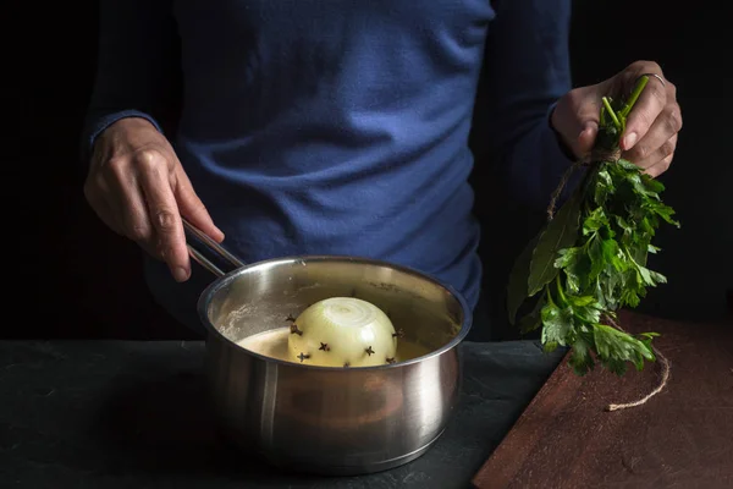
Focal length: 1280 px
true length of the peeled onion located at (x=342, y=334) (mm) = 85
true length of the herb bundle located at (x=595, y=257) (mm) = 242
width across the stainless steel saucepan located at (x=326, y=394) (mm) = 197
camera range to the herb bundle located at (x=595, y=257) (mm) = 1009
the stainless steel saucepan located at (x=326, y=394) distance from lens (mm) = 902
